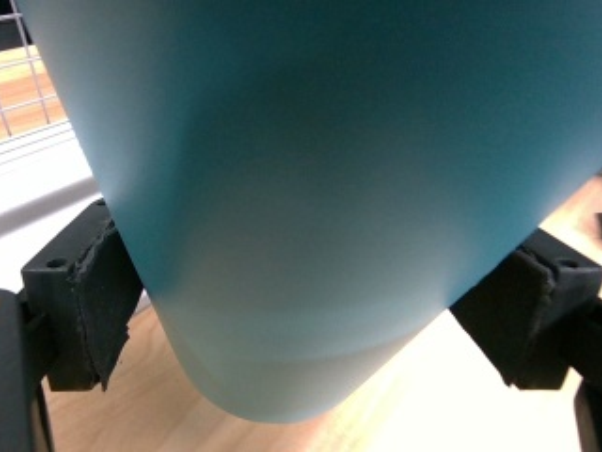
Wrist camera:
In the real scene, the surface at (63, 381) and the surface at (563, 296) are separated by 95 mm, point to point.
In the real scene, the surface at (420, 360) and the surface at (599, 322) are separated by 140 mm, point to point.
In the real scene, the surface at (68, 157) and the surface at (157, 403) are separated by 160 mm, point to point.
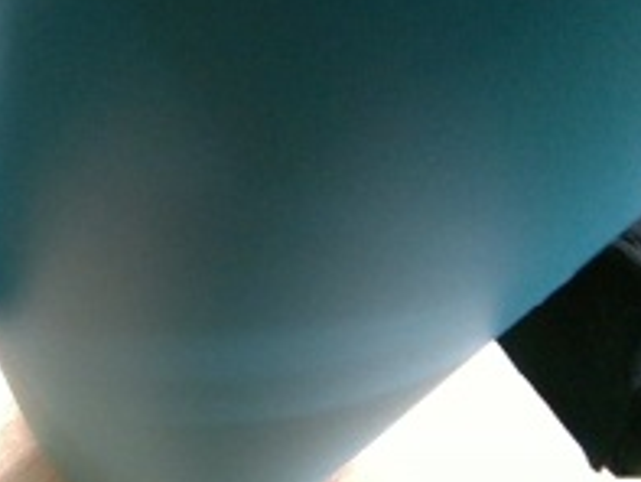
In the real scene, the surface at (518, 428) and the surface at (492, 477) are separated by 12 mm, point to point.
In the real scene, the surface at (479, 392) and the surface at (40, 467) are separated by 83 mm, point to point.
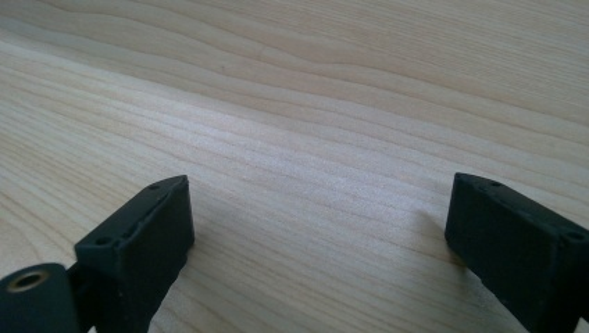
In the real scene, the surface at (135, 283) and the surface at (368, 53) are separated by 128 mm, point to point.
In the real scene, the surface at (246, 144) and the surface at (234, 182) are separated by 16 mm, point to point.
